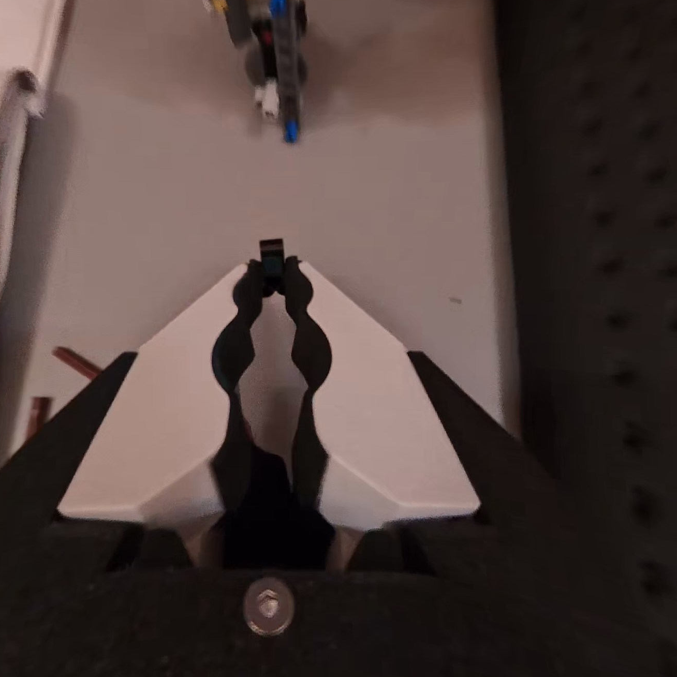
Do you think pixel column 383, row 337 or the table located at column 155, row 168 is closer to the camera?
pixel column 383, row 337
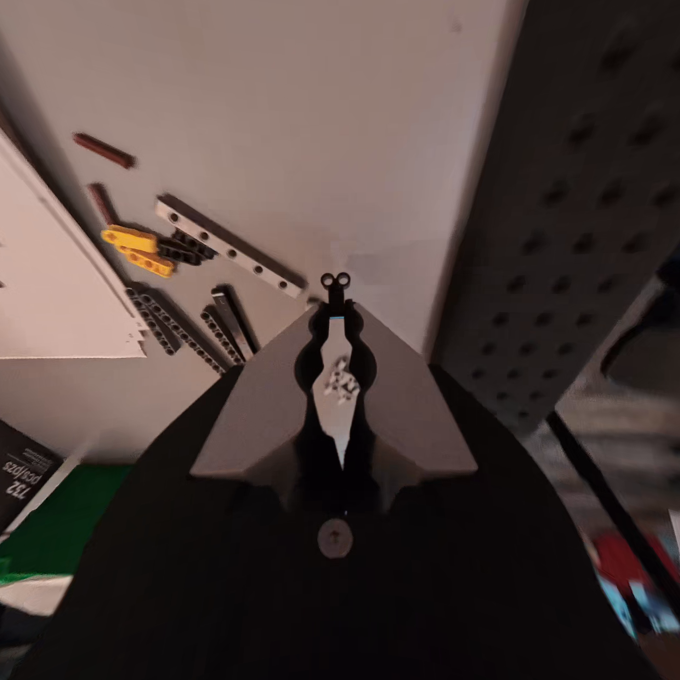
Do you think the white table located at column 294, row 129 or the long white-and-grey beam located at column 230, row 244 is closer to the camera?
white table
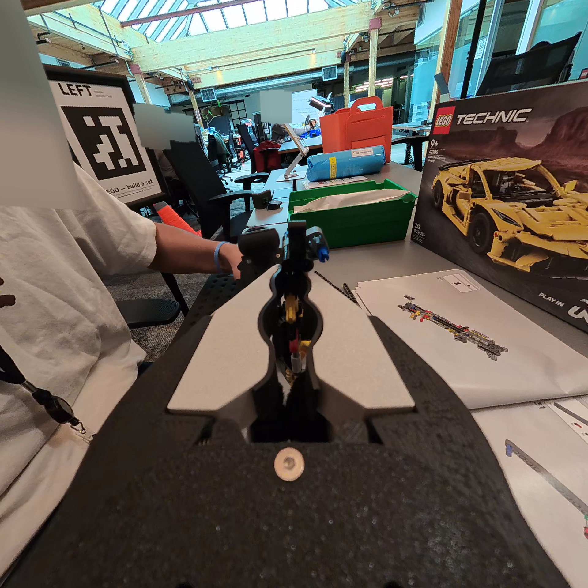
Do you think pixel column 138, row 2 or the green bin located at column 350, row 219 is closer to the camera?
green bin located at column 350, row 219
